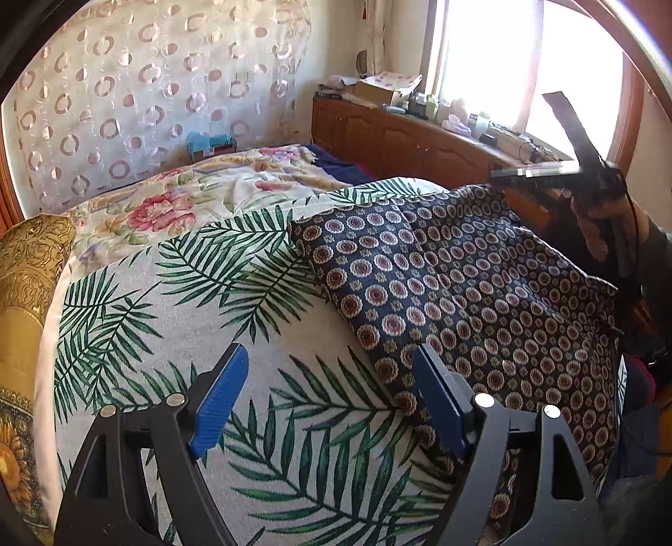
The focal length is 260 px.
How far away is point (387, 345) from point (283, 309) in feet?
0.249

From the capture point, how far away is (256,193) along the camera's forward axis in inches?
32.41

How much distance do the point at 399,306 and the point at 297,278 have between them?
8.2 cm

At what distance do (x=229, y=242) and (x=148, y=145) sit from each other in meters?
1.692

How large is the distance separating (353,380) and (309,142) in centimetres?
213.4

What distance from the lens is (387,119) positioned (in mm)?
1292

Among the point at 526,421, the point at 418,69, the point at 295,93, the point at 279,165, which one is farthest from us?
the point at 295,93

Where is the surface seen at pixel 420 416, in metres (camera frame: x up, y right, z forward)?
(-0.075, 0.051, 0.126)

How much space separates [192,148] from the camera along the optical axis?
135.4cm

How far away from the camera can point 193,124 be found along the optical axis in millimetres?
1315

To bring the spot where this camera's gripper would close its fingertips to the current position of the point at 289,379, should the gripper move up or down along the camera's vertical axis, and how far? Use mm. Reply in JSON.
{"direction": "down", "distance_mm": 23}

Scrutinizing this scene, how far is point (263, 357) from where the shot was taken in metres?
0.154

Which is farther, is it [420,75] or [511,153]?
[420,75]

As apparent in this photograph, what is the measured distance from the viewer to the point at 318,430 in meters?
0.126

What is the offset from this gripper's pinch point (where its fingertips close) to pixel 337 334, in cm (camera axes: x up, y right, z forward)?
(0.0, 0.6, 4.2)

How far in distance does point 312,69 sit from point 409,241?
201.8 cm

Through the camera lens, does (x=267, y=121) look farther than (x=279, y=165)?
Yes

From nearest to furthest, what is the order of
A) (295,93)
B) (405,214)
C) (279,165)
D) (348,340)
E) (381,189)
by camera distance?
(348,340) → (405,214) → (381,189) → (279,165) → (295,93)

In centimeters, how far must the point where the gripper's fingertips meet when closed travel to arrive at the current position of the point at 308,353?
3.3

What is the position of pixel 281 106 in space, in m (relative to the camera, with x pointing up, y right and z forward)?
(1.289, -0.350, 1.562)

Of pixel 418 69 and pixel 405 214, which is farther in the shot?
pixel 418 69

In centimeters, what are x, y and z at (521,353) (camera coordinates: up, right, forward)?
(-5.4, 14.9, 15.5)

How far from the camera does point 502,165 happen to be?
91.1 centimetres

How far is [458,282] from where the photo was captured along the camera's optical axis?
7.74 inches

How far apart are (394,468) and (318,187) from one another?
916mm

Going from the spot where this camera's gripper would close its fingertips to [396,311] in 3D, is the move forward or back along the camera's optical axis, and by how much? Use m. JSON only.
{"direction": "forward", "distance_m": 0.034}

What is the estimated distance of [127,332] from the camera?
0.487 feet
